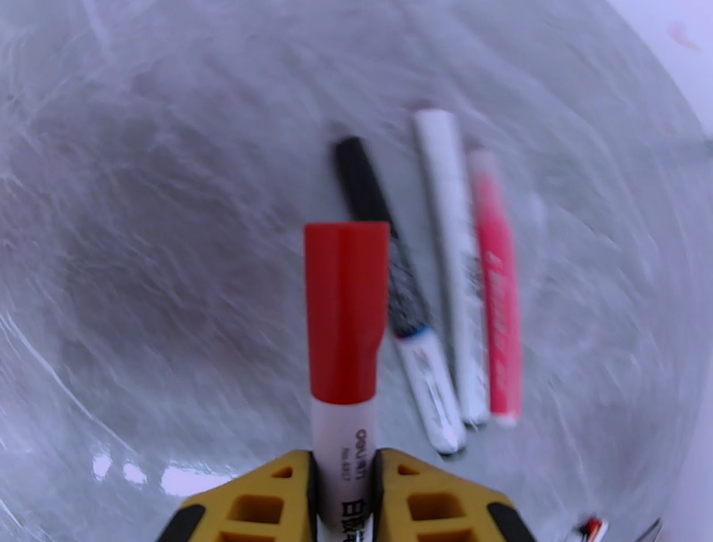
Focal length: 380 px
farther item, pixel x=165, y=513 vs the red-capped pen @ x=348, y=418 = pixel x=165, y=513
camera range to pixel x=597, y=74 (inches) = 8.6
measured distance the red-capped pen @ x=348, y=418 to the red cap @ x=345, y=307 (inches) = 1.0
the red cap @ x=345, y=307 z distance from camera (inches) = 2.7
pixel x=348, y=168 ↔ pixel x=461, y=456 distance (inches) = 5.9
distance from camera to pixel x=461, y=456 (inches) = 6.7
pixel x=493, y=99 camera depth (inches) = 6.9
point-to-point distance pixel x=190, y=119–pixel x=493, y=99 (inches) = 6.0
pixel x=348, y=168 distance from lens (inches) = 5.3
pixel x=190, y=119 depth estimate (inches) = 5.0
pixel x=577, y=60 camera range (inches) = 8.2
